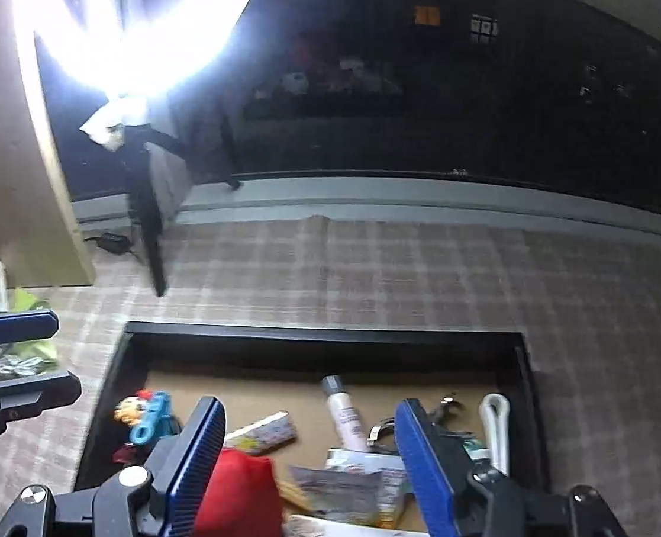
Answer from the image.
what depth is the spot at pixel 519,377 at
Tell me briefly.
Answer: The camera is separated from the spot at pixel 519,377 by 25.2 centimeters.
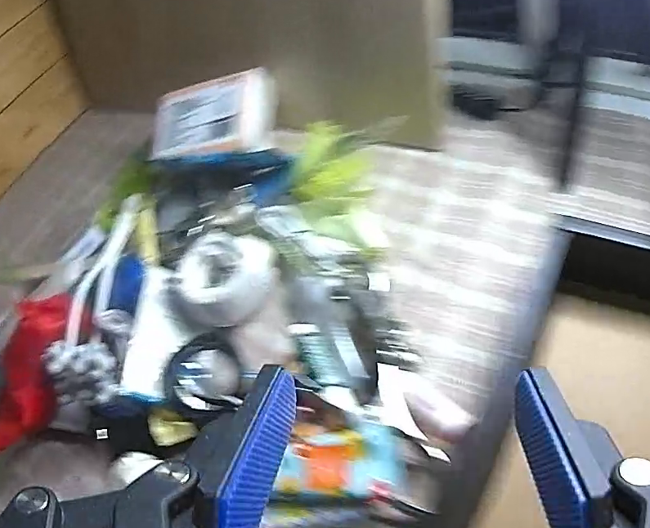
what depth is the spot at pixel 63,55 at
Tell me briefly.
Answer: The camera is separated from the spot at pixel 63,55 by 64.2 centimeters.
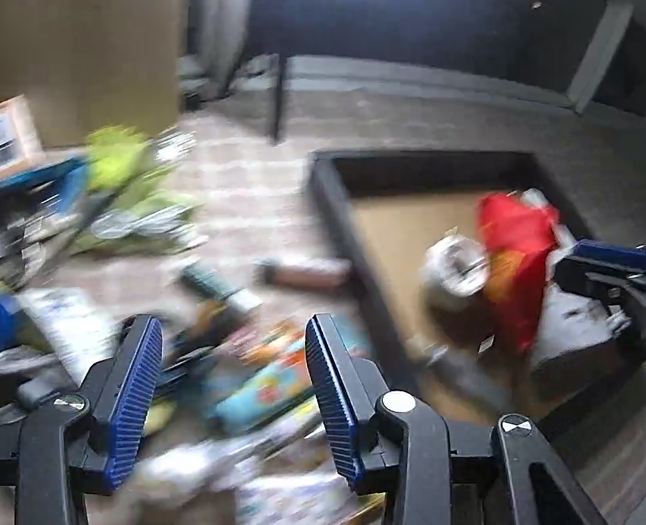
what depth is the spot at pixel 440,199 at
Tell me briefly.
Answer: The camera is separated from the spot at pixel 440,199 by 44.9 centimeters.
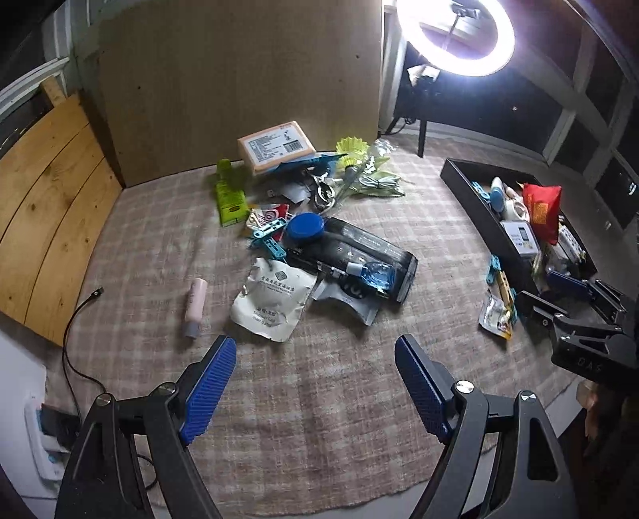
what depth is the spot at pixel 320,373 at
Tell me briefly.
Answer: The camera is separated from the spot at pixel 320,373 by 22.2 centimeters.
